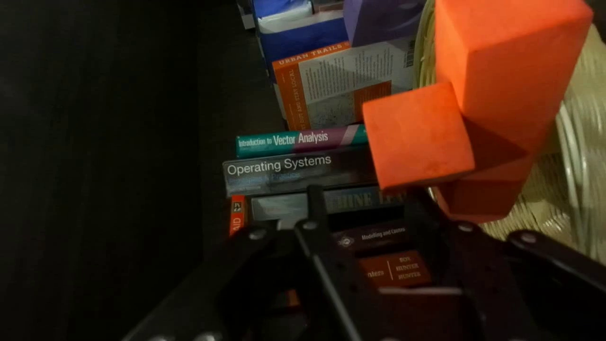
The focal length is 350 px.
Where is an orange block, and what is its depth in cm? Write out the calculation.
Position in the image: (418, 135)
Endpoints: (371, 150), (465, 126)
Span in pixels = sqrt((465 - 371)^2 + (150 - 126)^2) = 97 px
True span ≈ 3.6 cm
Distance from the camera = focal length * true span / span in pixels = 350 * 3.6 / 97 = 13.0 cm
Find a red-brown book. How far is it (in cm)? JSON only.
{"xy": [395, 269], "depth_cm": 29.8}
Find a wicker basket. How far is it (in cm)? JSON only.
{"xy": [582, 94], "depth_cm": 14.7}
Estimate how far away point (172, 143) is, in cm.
46.2
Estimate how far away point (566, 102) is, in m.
0.141
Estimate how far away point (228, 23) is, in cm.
73.6
